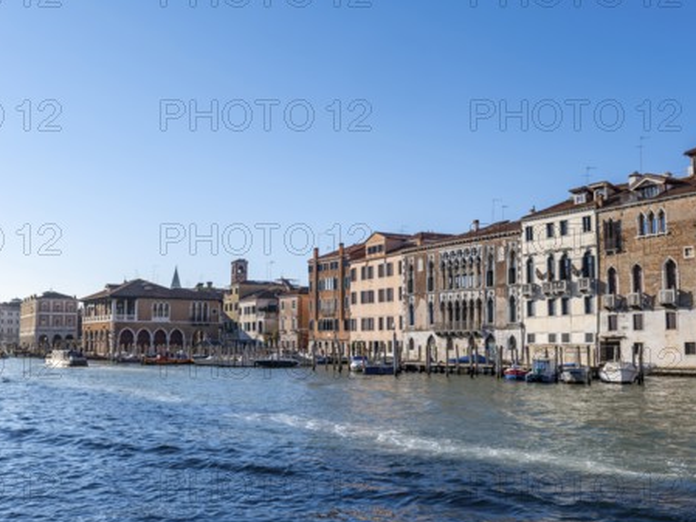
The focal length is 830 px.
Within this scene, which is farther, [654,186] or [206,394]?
[654,186]

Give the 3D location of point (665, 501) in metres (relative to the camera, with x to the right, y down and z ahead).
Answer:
(4.79, 3.63, 12.70)

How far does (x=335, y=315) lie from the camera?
2935 inches

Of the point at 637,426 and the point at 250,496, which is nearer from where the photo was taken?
the point at 250,496

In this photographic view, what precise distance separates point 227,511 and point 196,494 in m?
1.49

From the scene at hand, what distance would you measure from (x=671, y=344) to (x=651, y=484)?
1290 inches

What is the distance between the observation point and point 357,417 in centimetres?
2499

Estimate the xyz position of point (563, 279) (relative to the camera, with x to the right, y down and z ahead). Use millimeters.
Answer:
(13092, 1138, 50967)

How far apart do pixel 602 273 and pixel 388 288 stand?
72.7ft

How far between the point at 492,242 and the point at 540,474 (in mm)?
42883

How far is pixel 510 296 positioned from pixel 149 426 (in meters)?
35.2

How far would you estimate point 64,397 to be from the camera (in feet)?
124

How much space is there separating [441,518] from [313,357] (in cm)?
5498

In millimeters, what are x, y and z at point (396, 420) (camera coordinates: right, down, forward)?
(1372, 4577, 23761)

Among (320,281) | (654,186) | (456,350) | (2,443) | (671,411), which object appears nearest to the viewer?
(2,443)

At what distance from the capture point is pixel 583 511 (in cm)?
1214

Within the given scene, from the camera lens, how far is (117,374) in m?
62.5

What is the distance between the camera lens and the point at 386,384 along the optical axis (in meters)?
42.7

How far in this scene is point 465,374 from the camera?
52.1 metres

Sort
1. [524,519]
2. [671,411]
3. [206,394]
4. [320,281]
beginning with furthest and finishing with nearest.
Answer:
1. [320,281]
2. [206,394]
3. [671,411]
4. [524,519]

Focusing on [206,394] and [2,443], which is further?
[206,394]

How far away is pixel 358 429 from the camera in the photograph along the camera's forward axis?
21.7 metres

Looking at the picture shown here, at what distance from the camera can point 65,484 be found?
14.9 meters
